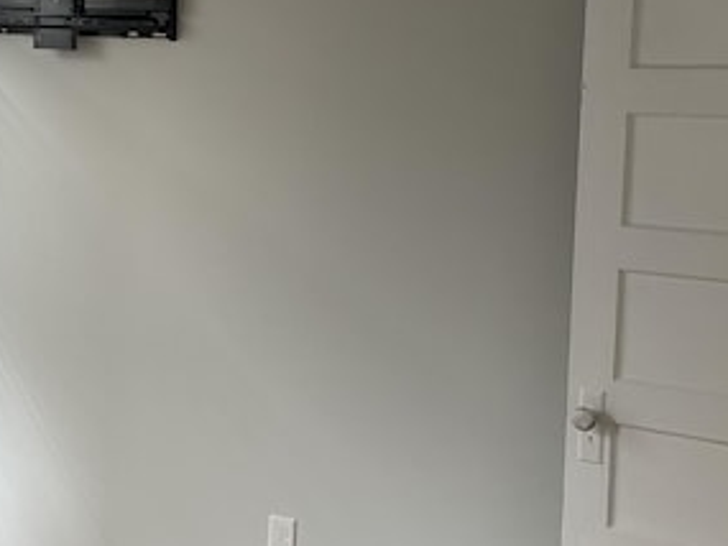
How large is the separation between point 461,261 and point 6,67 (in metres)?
1.43

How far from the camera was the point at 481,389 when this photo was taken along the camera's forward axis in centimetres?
310

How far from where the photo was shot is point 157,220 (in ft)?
10.8

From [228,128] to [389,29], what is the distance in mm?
511

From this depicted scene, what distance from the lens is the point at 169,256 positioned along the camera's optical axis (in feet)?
10.8

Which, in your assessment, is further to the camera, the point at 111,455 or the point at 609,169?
the point at 111,455

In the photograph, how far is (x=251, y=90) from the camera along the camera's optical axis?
3.18m

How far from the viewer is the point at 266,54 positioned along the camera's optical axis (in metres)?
3.16

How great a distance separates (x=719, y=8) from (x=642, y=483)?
1.08 m

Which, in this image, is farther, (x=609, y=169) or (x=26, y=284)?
(x=26, y=284)

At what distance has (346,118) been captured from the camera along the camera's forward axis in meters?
3.11

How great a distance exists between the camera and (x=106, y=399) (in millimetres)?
3416

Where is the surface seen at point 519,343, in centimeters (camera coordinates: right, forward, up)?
(38, 305, -17)

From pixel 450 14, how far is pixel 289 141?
530 millimetres

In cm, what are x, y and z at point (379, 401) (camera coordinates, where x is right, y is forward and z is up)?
(4, 318, -34)

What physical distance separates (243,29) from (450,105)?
0.60 metres

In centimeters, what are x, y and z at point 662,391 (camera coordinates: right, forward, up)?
(67, 280, -27)

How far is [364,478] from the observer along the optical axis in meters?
3.22

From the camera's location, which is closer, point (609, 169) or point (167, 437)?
point (609, 169)

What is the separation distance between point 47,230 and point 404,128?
3.59 ft

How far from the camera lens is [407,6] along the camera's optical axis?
3.03 m
